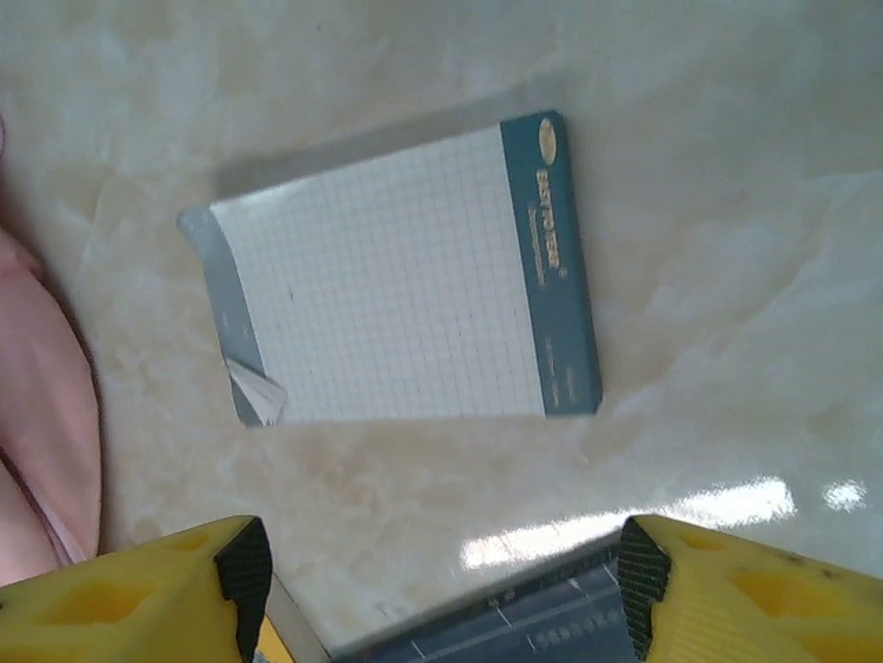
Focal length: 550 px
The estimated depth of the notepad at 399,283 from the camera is 185 mm.
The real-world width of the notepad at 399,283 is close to 91 mm.
